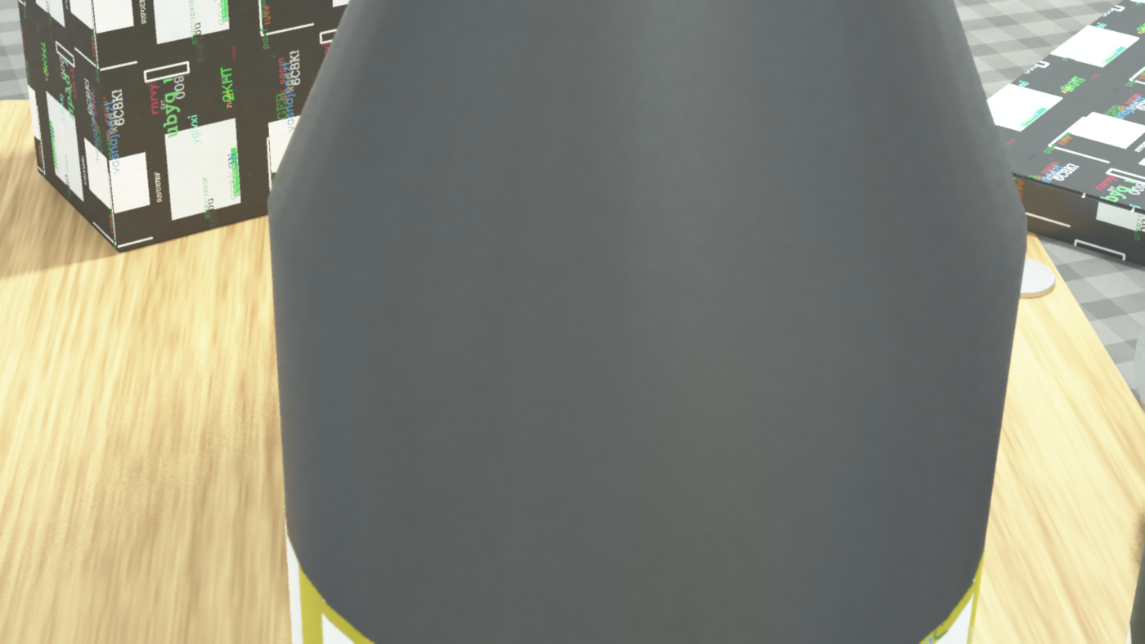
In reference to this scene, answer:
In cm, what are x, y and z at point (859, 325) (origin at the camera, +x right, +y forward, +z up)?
(2.5, 18.4, 0.0)

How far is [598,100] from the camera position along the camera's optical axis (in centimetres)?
17.8

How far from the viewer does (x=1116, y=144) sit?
2.070 ft

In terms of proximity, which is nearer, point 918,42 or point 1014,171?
point 918,42

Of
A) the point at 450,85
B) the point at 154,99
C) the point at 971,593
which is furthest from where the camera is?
the point at 154,99

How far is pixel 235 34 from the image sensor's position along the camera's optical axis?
584mm

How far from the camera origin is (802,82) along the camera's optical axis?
18.0cm

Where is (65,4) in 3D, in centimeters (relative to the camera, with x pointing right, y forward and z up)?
(-13.8, 57.5, 8.7)

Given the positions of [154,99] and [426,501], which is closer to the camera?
[426,501]

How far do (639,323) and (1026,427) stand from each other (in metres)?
0.361

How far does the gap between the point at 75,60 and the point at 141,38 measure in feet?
0.080

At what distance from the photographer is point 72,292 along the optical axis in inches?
22.60

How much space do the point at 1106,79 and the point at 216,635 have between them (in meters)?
0.364

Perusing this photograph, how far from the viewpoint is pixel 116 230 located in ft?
1.935

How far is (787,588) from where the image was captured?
7.62 inches

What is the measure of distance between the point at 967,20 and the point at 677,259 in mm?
607

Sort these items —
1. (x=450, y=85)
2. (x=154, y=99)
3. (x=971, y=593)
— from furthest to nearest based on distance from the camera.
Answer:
(x=154, y=99)
(x=971, y=593)
(x=450, y=85)

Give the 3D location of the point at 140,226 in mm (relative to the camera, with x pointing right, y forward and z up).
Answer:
(-121, 594, 27)

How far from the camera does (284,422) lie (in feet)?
0.702

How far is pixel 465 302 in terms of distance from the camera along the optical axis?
0.183 metres

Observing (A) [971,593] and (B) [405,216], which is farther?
(A) [971,593]

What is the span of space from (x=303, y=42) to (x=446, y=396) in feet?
1.394

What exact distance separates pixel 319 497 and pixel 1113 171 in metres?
0.451
